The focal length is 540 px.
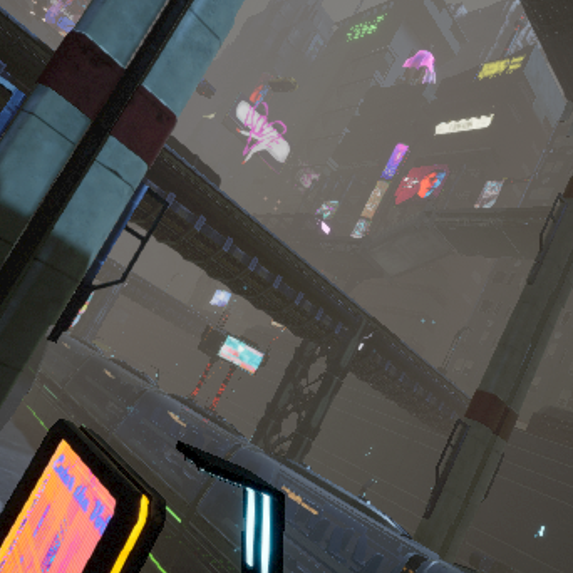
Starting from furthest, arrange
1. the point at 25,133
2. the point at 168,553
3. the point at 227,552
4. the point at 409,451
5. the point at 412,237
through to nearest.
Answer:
the point at 412,237 > the point at 409,451 > the point at 168,553 > the point at 227,552 > the point at 25,133

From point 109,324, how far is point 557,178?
6075cm

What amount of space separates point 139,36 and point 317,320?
14625 millimetres

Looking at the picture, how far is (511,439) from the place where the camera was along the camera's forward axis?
2976 cm

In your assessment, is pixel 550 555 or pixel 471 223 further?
pixel 471 223

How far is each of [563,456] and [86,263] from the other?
27112 millimetres

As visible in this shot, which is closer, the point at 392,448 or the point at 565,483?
the point at 565,483

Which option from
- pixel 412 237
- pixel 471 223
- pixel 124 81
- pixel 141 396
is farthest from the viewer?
pixel 412 237

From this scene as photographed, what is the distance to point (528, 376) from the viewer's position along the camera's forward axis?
1908 cm

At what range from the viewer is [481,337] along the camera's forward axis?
152ft

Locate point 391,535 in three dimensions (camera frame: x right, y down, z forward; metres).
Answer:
(6.51, 15.47, 31.80)

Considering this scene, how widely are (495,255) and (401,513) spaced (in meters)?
22.8

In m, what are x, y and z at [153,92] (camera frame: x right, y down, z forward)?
(-2.42, -3.48, 10.21)

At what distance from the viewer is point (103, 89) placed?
966 cm

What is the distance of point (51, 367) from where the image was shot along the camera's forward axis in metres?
35.2

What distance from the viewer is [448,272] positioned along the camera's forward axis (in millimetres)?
58969

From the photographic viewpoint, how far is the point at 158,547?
18.5 meters

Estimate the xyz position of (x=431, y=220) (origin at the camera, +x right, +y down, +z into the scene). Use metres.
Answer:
(11.88, -5.23, 44.34)

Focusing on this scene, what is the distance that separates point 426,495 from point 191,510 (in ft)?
61.0

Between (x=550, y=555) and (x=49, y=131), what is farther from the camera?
(x=550, y=555)

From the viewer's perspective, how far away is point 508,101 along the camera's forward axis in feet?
207

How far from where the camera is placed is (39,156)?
9.16 metres

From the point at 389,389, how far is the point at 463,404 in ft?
17.9
